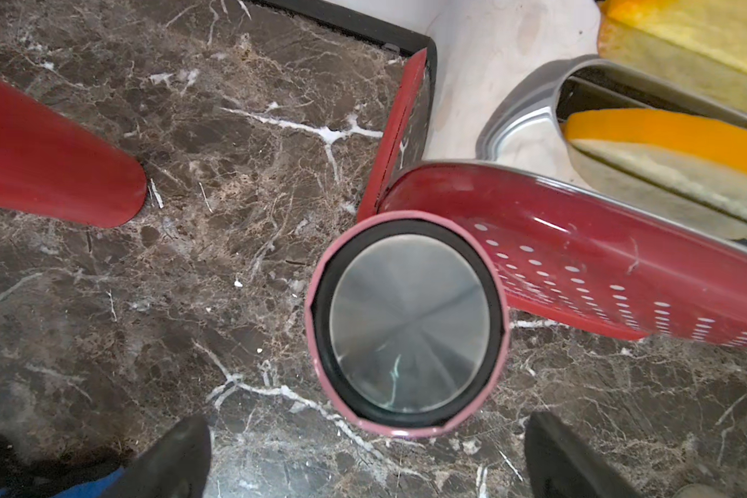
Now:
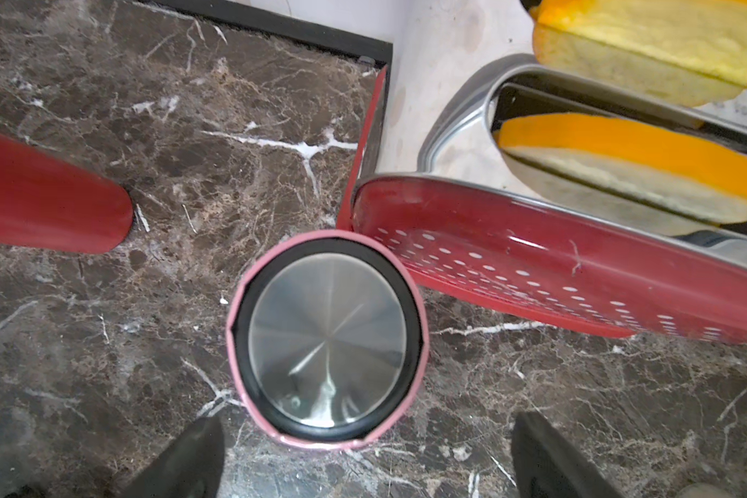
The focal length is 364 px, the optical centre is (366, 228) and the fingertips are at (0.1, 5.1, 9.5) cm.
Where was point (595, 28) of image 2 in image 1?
[666, 26]
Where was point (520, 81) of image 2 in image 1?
[583, 76]
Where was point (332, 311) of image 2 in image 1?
[417, 294]
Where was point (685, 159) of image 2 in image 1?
out of view
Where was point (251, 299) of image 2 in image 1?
[331, 277]
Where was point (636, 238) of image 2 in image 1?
[697, 239]
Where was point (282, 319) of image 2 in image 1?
[366, 299]
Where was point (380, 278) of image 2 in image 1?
[464, 263]
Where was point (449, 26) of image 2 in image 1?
[515, 13]
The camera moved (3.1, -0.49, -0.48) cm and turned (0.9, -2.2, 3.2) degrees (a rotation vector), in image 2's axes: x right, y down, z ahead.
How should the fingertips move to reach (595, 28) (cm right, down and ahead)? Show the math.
In image 1: (666, 26)
Lens distortion: small
Without the rotation = (666, 26) rotated by (-0.9, 2.2, -3.2) degrees = (675, 10)
Parallax in x = 675 − 595 = 80 px
Pixels from centre = 675 − 366 = 309 px
Depth = (focal length × move right − pixels from centre × move ahead) ÷ parallax = (364 × 3.1 − 309 × (-0.48)) ÷ 80 = (1128.4 − (-148.32)) ÷ 80 = 1276.72 ÷ 80 = 16.0 cm
Right of the camera ≈ 10.1 cm
Down from the camera ≈ -8.2 cm
From the fingertips = (right, down, depth) − fingertips = (10.1, -8.2, 16.0) − (0.1, 5.1, 9.5) = (10.0, -13.3, 6.5) cm
Would closing now pinch that exact spot? no
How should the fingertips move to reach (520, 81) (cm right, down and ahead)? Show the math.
In image 1: (583, 76)
Lens distortion: small
Without the rotation = (583, 76) rotated by (-0.9, 2.2, -3.2) degrees = (592, 67)
Parallax in x = 592 − 520 = 72 px
Pixels from centre = 592 − 366 = 226 px
Depth = (focal length × move right − pixels from centre × move ahead) ÷ parallax = (364 × 3.1 − 226 × (-0.48)) ÷ 72 = (1128.4 − (-108.48)) ÷ 72 = 1236.88 ÷ 72 = 17.2 cm
Right of the camera ≈ 7.3 cm
Down from the camera ≈ -6.4 cm
From the fingertips = (right, down, depth) − fingertips = (7.3, -6.4, 17.2) − (0.1, 5.1, 9.5) = (7.2, -11.5, 7.7) cm
Would closing now pinch that exact spot? no
